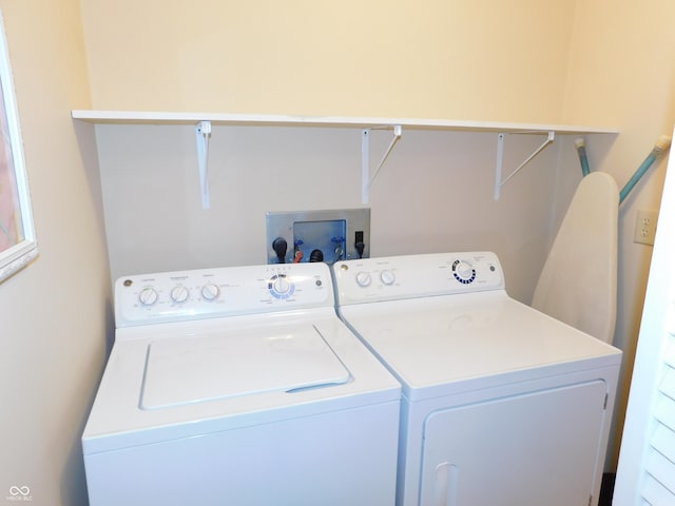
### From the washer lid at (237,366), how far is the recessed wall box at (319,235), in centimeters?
74

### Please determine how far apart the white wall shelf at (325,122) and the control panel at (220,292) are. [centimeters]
61

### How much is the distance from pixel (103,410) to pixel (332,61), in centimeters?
132

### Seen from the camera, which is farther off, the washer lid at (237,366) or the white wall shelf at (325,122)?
white wall shelf

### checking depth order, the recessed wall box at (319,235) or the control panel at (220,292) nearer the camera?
control panel

